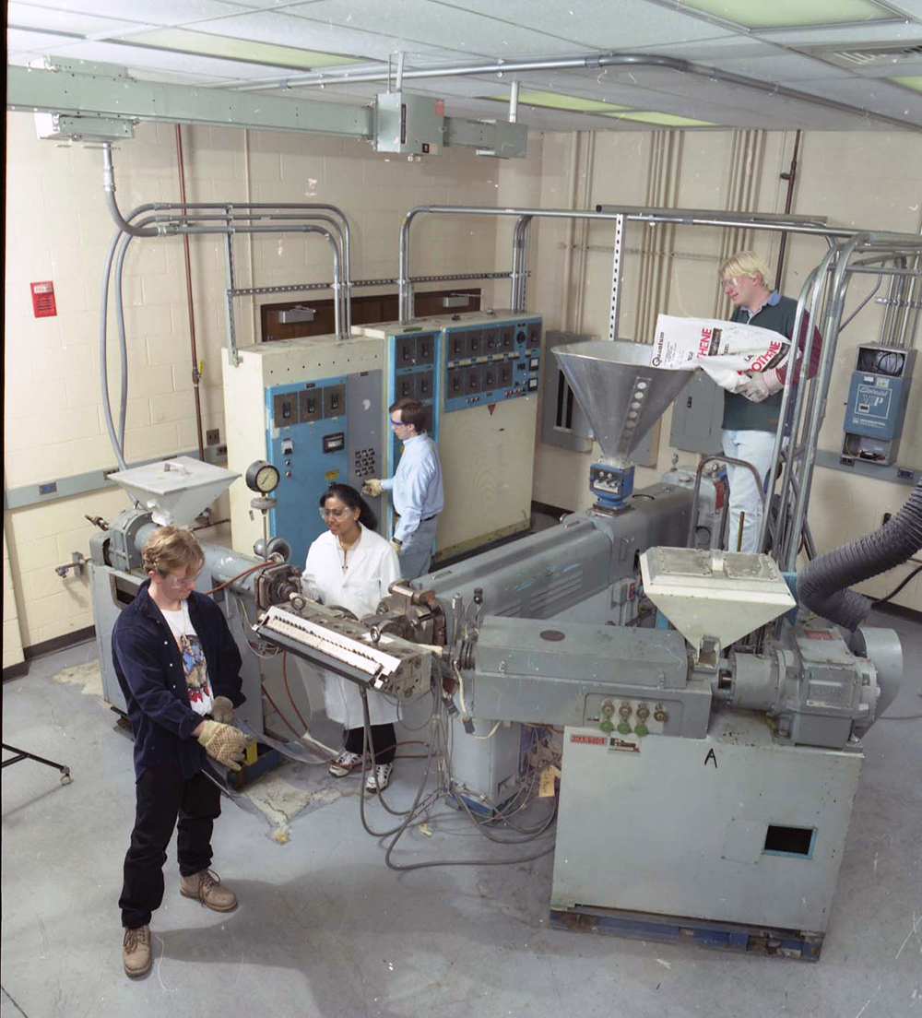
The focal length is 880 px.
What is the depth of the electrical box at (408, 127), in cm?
348.2
